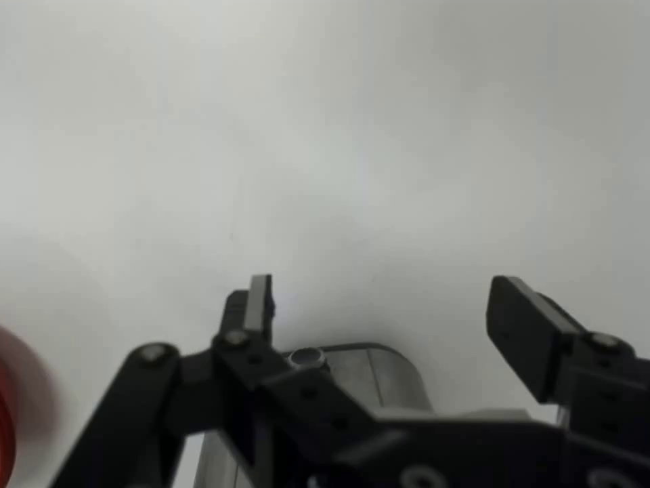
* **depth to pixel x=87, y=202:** 33 centimetres.
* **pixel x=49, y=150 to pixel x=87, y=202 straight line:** 4 centimetres.
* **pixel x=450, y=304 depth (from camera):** 36 centimetres.
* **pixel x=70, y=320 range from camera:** 36 centimetres.
